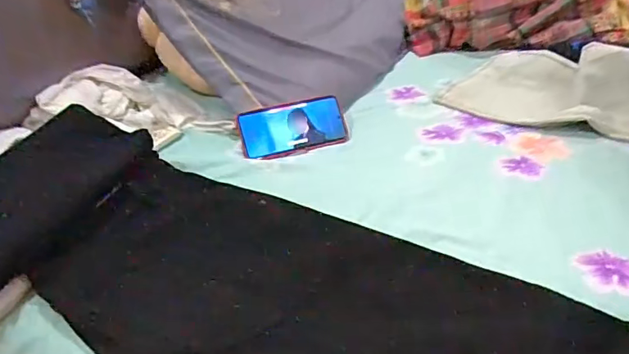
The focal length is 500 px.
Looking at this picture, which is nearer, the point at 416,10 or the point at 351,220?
the point at 351,220

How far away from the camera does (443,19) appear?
3.122 feet

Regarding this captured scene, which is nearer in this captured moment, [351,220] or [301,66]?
[351,220]

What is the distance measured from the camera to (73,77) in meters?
0.759

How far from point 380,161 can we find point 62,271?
0.407m

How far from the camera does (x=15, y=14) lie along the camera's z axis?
715 millimetres

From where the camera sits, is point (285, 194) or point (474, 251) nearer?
point (474, 251)

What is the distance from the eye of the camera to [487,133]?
0.745 m

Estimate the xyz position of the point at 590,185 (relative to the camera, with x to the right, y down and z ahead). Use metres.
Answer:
(0.349, 0.011, 0.632)

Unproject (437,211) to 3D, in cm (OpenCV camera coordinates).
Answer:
(14.7, 4.1, 59.6)

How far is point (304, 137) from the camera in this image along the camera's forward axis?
0.751 meters

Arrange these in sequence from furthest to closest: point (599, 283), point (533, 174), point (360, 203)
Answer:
point (533, 174), point (360, 203), point (599, 283)

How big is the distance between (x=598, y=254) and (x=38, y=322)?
1.908ft

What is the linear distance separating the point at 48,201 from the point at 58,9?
0.368 meters

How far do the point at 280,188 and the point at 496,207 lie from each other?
0.263 m

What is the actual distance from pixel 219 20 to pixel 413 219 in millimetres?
430

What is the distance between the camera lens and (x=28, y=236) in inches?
20.64

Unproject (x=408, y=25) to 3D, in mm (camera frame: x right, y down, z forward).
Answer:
(188, -303, 1003)

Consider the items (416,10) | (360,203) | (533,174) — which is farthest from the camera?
(416,10)

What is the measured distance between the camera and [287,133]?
2.438ft

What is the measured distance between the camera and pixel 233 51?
75.4cm

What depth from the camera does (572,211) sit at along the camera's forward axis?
1.953 feet

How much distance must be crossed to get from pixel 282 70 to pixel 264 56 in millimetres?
35
